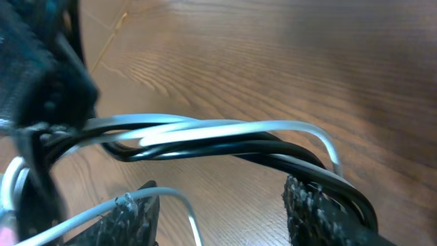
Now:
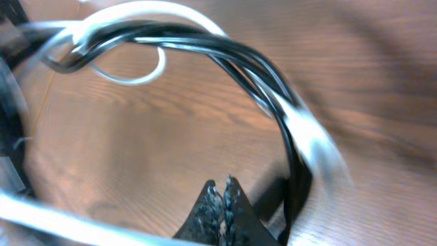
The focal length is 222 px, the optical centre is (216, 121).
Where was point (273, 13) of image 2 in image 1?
[349, 32]
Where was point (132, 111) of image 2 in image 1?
[170, 103]
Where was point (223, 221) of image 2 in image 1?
on the gripper
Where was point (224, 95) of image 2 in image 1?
[271, 111]
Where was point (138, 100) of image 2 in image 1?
[179, 94]
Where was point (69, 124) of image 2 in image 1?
[108, 100]
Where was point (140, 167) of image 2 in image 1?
[166, 163]
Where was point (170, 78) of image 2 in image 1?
[216, 79]
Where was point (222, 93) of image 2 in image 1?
[270, 108]
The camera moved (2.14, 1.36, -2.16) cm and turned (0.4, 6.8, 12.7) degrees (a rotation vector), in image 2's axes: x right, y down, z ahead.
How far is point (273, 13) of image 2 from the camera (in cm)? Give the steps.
Match in image 1: (349, 32)
Lens distortion: small
With the camera's turn undone = (349, 32) rotated by (-0.4, -6.8, -12.7) degrees = (295, 16)
Shift in x = 295 - 273 = 22 px
Pixels from centre = 295 - 216 = 79 px
Depth = (focal length * move right - pixels from centre * move ahead) / shift = (222 * 2.14 - 79 * (-2.16)) / 22 = (475.08 - (-170.64)) / 22 = 645.72 / 22 = 29.4 cm
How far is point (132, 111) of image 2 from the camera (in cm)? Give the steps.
Match in image 1: (170, 103)
Lens distortion: small
With the camera's turn undone = (170, 103) rotated by (-0.4, -6.8, -12.7) degrees = (139, 118)
Shift in x = 139 - 132 = 7 px, too small to triangulate
Depth ≈ 42.9 cm
